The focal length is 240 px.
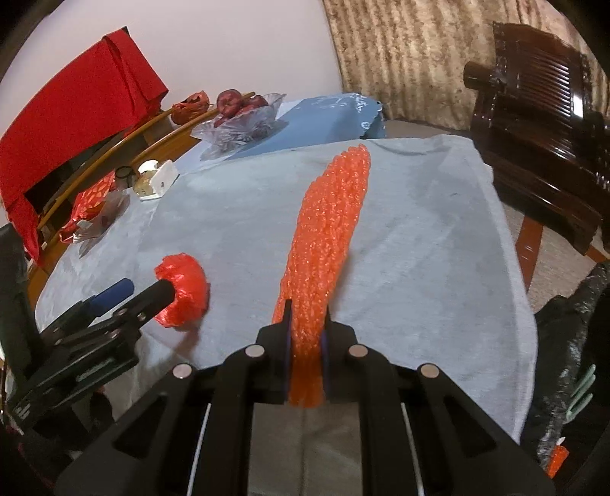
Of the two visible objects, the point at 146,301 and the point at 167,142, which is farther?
the point at 167,142

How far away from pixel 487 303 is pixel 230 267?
0.746ft

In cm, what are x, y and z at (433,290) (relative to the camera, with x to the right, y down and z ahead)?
(9.2, 2.9, 14.9)

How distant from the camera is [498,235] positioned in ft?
0.434

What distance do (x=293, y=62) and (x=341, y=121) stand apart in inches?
64.30

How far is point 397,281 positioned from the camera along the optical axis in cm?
16.7

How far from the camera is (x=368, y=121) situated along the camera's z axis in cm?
69.2

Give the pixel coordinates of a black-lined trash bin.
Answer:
[572,343]

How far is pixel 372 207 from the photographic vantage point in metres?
0.231

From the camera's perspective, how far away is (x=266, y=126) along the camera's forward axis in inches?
20.01

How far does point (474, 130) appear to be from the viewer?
0.739 metres

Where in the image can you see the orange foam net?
[328,236]

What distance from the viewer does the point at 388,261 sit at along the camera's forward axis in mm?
182

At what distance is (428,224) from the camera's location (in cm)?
19.1

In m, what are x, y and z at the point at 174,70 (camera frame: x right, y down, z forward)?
(-0.877, -1.203, 1.027)

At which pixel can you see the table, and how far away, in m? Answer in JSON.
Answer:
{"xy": [438, 236], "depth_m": 0.178}

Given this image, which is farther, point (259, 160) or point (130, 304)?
point (259, 160)

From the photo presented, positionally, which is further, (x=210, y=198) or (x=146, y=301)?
(x=210, y=198)

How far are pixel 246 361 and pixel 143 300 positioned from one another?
0.327 ft

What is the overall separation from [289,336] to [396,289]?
0.345 feet
